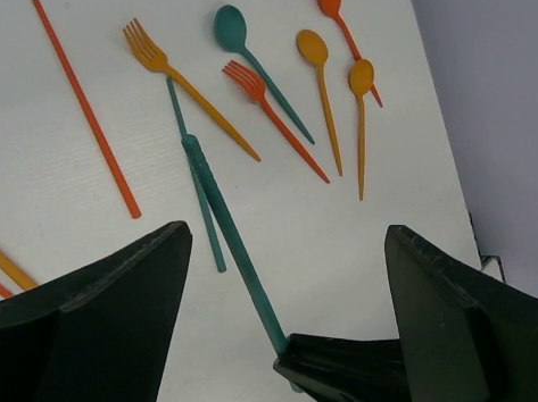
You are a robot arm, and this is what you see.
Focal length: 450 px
- my fingertips and the teal spoon @ [231, 27]: how far apart?
1: 340 millimeters 2: 2829 millimeters 3: 689 millimeters 4: 1397 millimeters
- 1
- What's the fingertip-to-target distance if the target is the thin teal utensil @ [218, 254]?
1: 287 millimeters 2: 623 millimeters 3: 61 millimeters 4: 132 millimeters
- 1
- I need to center on the thin orange handle @ [87, 109]. Shift left or right?
1: right 2: left
- 2
- What's the distance from the claw tips to the orange utensil @ [246, 77]?
1: 463 millimeters 2: 328 millimeters
- 2
